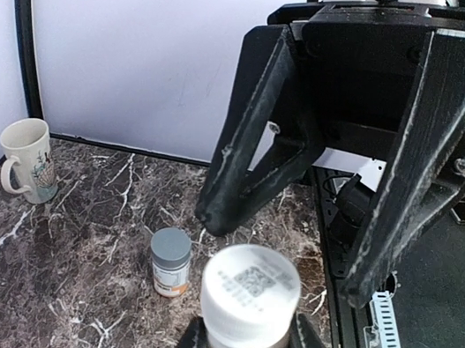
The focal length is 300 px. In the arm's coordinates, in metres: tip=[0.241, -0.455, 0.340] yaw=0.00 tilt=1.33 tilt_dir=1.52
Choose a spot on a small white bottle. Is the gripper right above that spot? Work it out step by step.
Small white bottle: pixel (250, 293)
Going straight down, the gripper lands at: (249, 328)
Error right in the picture: about -0.006 m
Error up in the picture: about -0.004 m
Picture right, in the arm's axes = (cos(yaw), sin(yaw)) = (cos(0.00), sin(0.00)) = (1.000, 0.000)
Picture up, in the arm's axes = (-sin(yaw), cos(yaw)) = (0.000, 1.000)
Move = error right * picture right + error up * picture up = -0.006 * (1.000, 0.000) + (-0.004) * (0.000, 1.000) = (-0.006, -0.004) m
Goal = tip + move = (0.241, -0.455) + (-0.006, -0.004) = (0.235, -0.459) m
Distance to move = sqrt((-0.006)^2 + (-0.004)^2) = 0.007 m
Lined up (within 0.02 m)? 0.007 < 0.02, so yes
